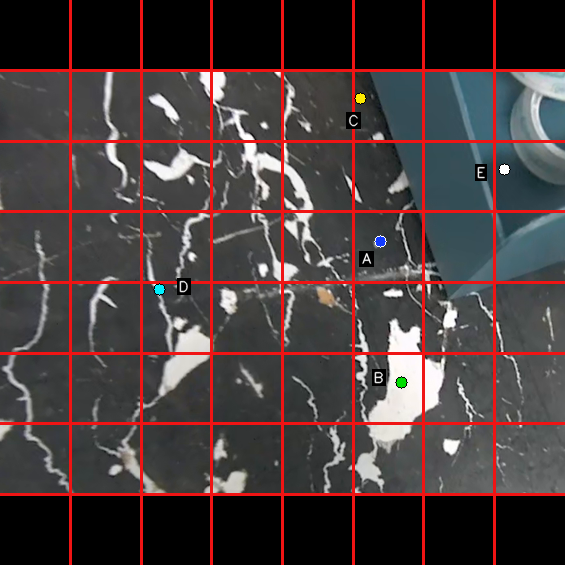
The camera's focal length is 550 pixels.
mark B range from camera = 18.7 centimetres
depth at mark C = 22.0 centimetres
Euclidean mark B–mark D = 8.5 centimetres
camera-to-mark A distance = 20.3 centimetres
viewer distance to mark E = 20.7 centimetres
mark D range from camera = 19.9 centimetres
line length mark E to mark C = 6.0 centimetres
